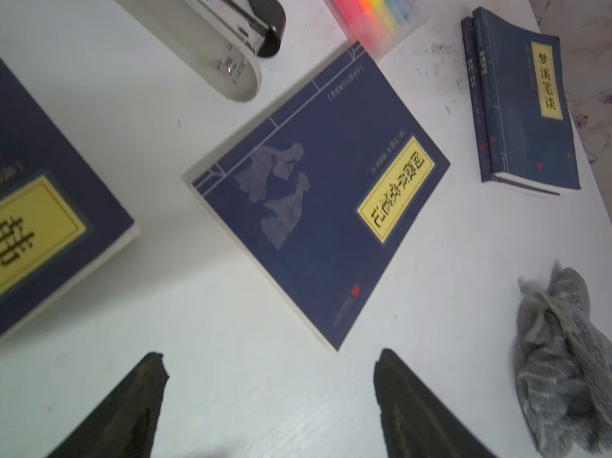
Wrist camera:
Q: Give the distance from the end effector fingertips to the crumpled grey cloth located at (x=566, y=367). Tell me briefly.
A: Around 31.1 cm to the crumpled grey cloth located at (x=566, y=367).
